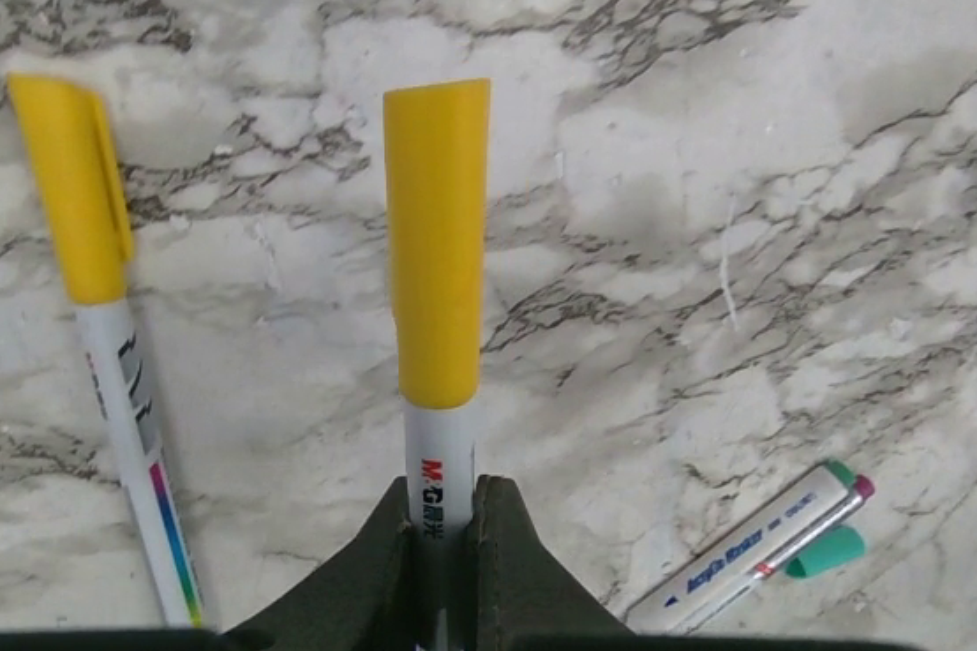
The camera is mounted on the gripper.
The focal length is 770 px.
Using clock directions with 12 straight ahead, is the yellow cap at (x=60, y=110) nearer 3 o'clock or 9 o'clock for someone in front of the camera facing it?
3 o'clock
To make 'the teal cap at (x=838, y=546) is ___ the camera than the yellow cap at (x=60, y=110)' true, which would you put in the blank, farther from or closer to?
farther from
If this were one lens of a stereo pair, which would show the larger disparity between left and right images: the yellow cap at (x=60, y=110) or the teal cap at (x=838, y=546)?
the yellow cap
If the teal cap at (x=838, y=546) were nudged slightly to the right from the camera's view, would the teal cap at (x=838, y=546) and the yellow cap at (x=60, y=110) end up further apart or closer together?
further apart
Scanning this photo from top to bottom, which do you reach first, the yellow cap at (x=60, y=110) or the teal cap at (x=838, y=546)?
the yellow cap
